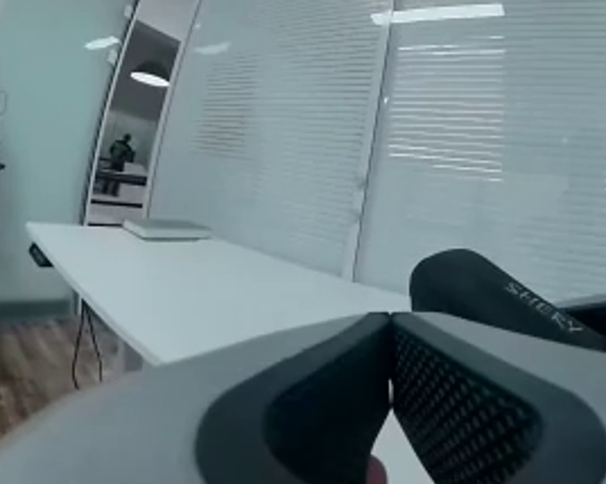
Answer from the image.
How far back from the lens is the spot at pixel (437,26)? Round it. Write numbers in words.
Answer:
Eighty-one centimetres.
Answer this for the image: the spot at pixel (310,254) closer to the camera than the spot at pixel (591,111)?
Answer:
No.
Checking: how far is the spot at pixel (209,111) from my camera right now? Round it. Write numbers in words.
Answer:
One hundred forty-two centimetres.
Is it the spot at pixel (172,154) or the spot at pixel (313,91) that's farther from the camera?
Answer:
The spot at pixel (172,154).
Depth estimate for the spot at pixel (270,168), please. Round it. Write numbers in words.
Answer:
One hundred twenty centimetres.
